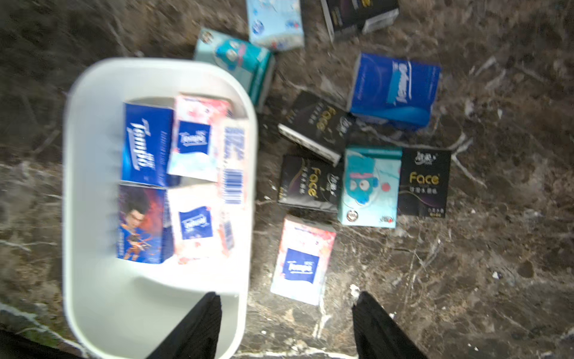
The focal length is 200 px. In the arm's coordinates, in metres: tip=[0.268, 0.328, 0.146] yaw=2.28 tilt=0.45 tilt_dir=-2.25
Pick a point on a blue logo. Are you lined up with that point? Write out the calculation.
Blue logo: at (302, 261)
Where the gripper would land: (294, 236)
Offset right in the picture ~ 0.008 m
Offset up in the picture ~ -0.024 m
Picture right, in the arm's axes = (cos(yaw), sin(yaw)) = (cos(2.28), sin(2.28)) = (-0.651, 0.759)
Picture up, in the arm's axes = (-sin(yaw), cos(yaw)) = (-0.759, -0.651)
Move = offset right * picture right + offset up * picture up = 0.008 * (-0.651, 0.759) + (-0.024) * (-0.759, -0.651) = (0.013, 0.022) m
New position = tip + move = (0.268, 0.328) + (0.013, 0.022) = (0.281, 0.350) m
Length of the move = sqrt(0.013**2 + 0.022**2) = 0.026 m
Lined up (within 0.02 m)? 0.026 >= 0.02, so no
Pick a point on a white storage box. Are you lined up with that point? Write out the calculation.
White storage box: at (93, 155)
Where the gripper would land: (294, 236)
Offset right in the picture ~ -0.186 m
Offset up in the picture ~ 0.072 m
Picture right, in the arm's axes = (cos(yaw), sin(yaw)) = (cos(2.28), sin(2.28)) = (-0.651, 0.759)
Picture up, in the arm's axes = (-sin(yaw), cos(yaw)) = (-0.759, -0.651)
Move = offset right * picture right + offset up * picture up = -0.186 * (-0.651, 0.759) + 0.072 * (-0.759, -0.651) = (0.066, -0.188) m
New position = tip + move = (0.268, 0.328) + (0.066, -0.188) = (0.334, 0.140) m
Length of the move = sqrt(0.066**2 + (-0.188)**2) = 0.199 m
Lined up (within 0.02 m)? 0.199 >= 0.02, so no
